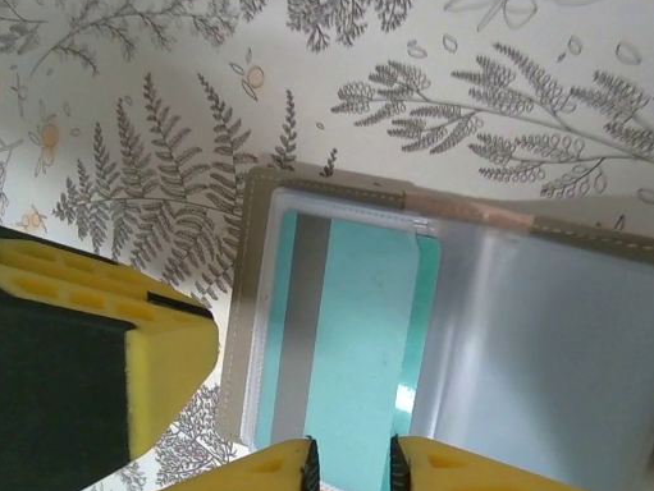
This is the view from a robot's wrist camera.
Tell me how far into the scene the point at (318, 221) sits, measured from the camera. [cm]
Somewhere near 15.7cm.
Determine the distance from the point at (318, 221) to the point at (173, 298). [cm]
Estimated: 5.0cm.
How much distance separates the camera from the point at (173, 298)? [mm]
About 153mm from the camera.
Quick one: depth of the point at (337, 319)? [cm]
It's 16.0cm away.
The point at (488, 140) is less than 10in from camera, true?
Yes.
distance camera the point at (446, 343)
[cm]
The depth is 14.4cm.
